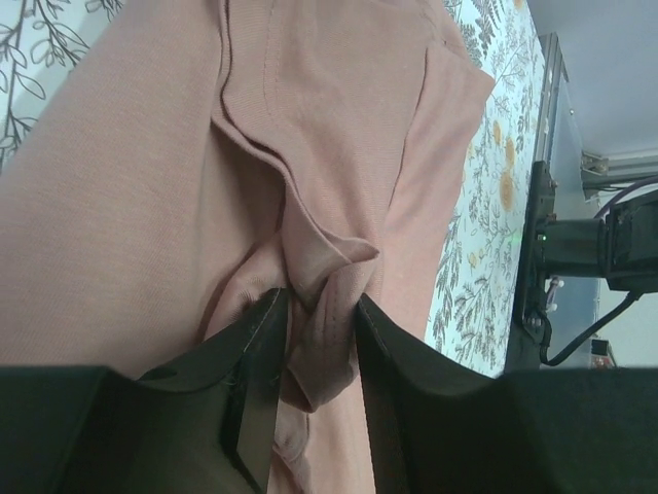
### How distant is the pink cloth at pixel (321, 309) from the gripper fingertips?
12 mm

